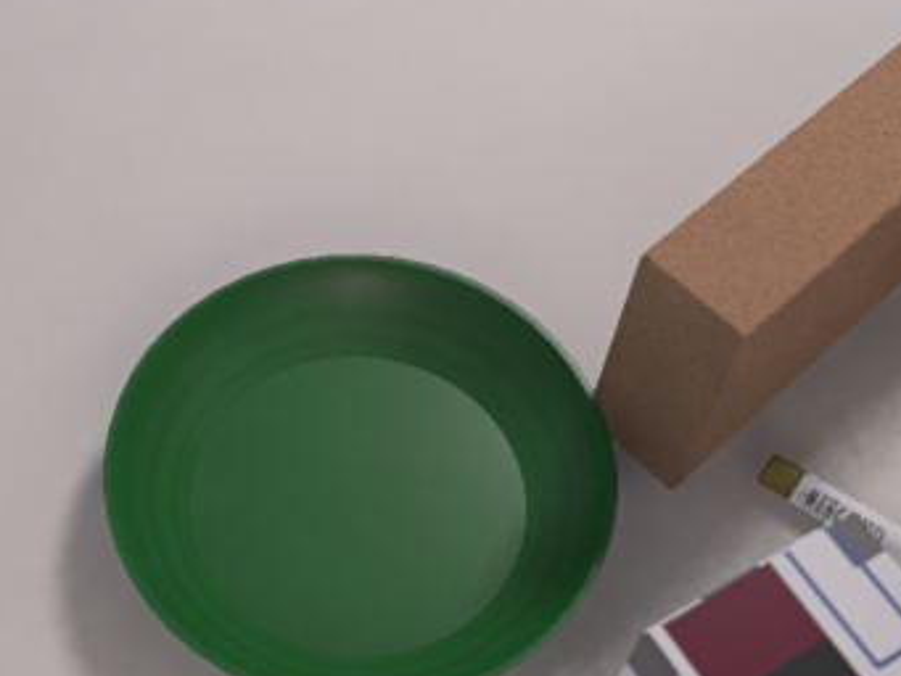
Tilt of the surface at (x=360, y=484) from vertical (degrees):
90
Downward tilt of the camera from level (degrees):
57
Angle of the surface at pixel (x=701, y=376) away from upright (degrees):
0
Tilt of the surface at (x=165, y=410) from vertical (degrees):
46
